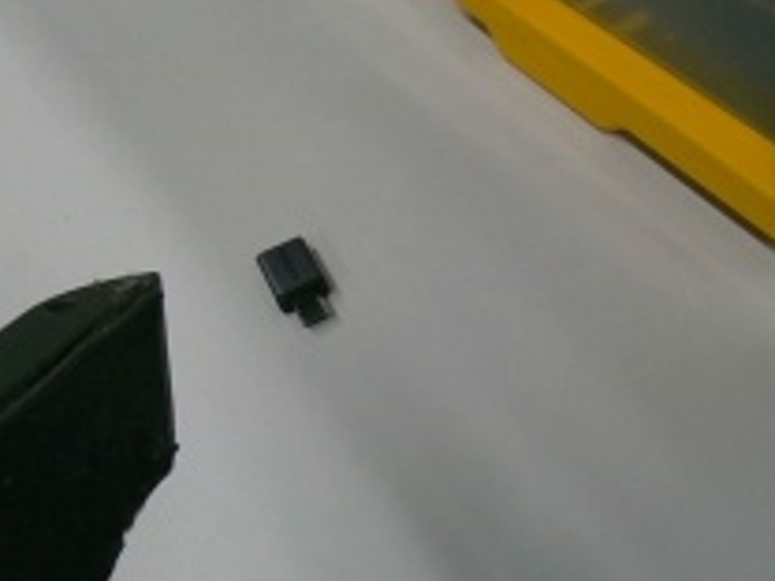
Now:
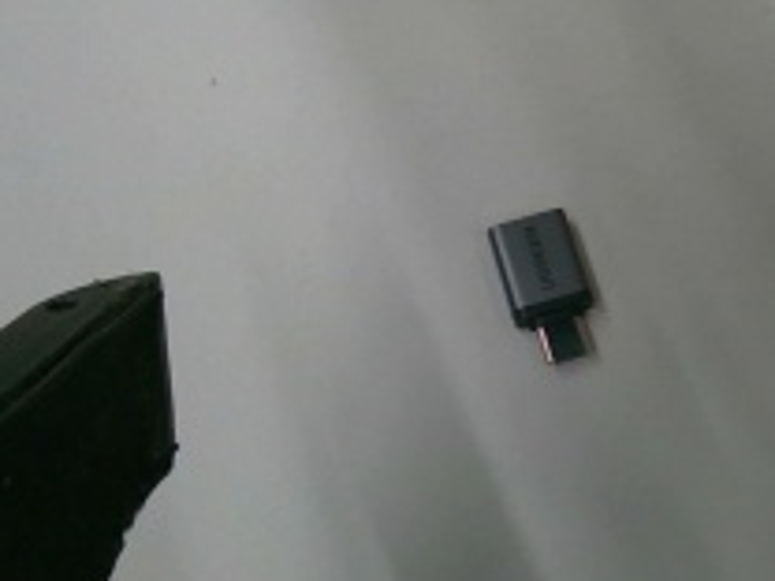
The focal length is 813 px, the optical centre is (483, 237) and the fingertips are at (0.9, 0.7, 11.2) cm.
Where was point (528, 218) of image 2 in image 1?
[279, 245]
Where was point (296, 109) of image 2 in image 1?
[120, 221]
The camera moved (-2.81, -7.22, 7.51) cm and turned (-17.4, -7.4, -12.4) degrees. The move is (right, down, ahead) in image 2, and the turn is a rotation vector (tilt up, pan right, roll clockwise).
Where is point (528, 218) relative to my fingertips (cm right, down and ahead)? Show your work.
In image 1: (279, 245)
Lens distortion: small
With the camera's turn undone = (279, 245) rotated by (17.4, 7.4, 12.4) degrees = (411, -39)
Parallax in y = -39 - 218 = -257 px
Pixels from centre = -39 - 237 = -276 px
Depth = (focal length · move down - pixels from centre · move ahead) / parallax = (813 · (-7.22) - (-276) · 7.51) / (-257) = (-5869.86 - (-2072.76)) / (-257) = -3797.1 / (-257) = 14.8 cm
Right of the camera = (x - centre x) · depth / focal length = (528 - 483) · 14.8 / 813 = 0.8 cm
Down from the camera = (y - centre y) · depth / focal length = (218 - 237) · 14.8 / 813 = -0.3 cm
From the fingertips = (right, down, depth) - fingertips = (0.8, -0.3, 14.8) - (0.9, 0.7, 11.2) = (-0.1, -1.0, 3.6) cm
Would the fingertips close on that exact spot? no
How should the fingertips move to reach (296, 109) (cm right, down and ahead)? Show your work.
In image 1: (120, 221)
Lens distortion: small
With the camera's turn undone = (120, 221) rotated by (17.4, 7.4, 12.4) degrees = (259, -97)
Parallax in y = -97 - 109 = -206 px
Pixels from centre = -97 - 237 = -334 px
Depth = (focal length · move down - pixels from centre · move ahead) / parallax = (813 · (-7.22) - (-334) · 7.51) / (-206) = (-5869.86 - (-2508.34)) / (-206) = -3361.52 / (-206) = 16.3 cm
Right of the camera = (x - centre x) · depth / focal length = (296 - 483) · 16.3 / 813 = -3.7 cm
Down from the camera = (y - centre y) · depth / focal length = (109 - 237) · 16.3 / 813 = -2.6 cm
From the fingertips = (right, down, depth) - fingertips = (-3.7, -2.6, 16.3) - (0.9, 0.7, 11.2) = (-4.6, -3.3, 5.1) cm
Would the fingertips close on that exact spot? no
